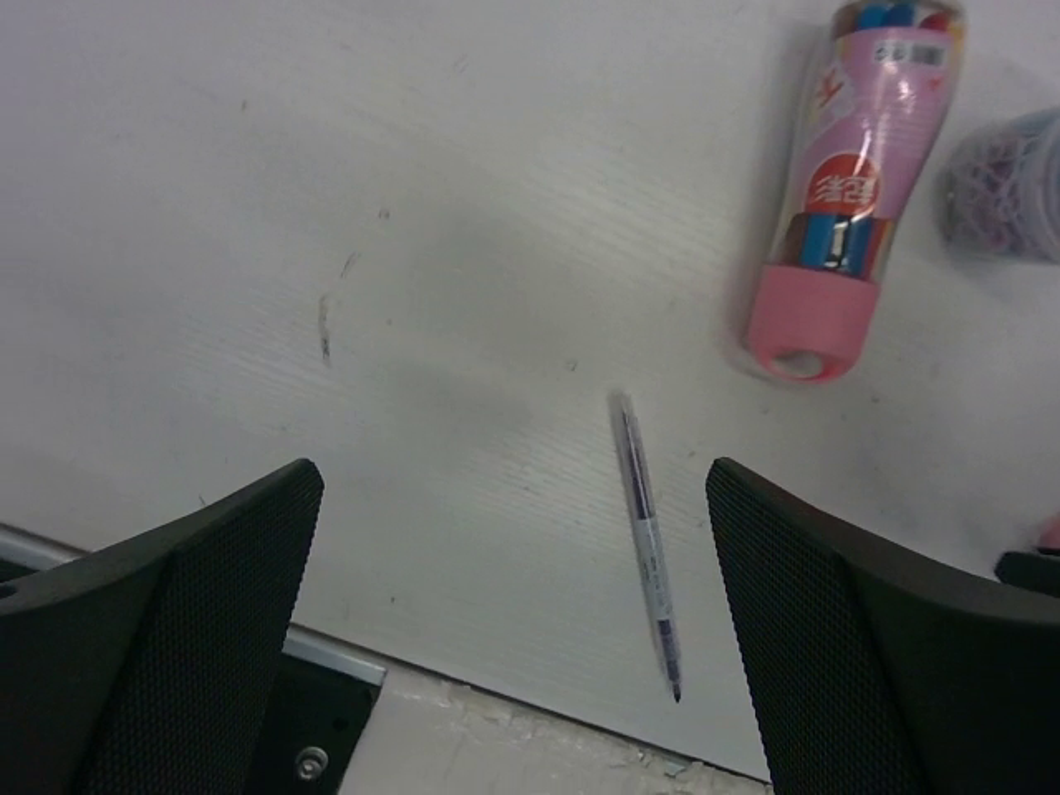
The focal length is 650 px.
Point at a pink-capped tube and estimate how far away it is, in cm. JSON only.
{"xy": [881, 83], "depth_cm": 21.2}
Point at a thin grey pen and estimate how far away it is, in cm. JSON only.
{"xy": [626, 431], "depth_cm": 27.0}
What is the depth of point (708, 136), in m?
0.251
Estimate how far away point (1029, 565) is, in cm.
23.6
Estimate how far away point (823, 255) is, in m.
0.228
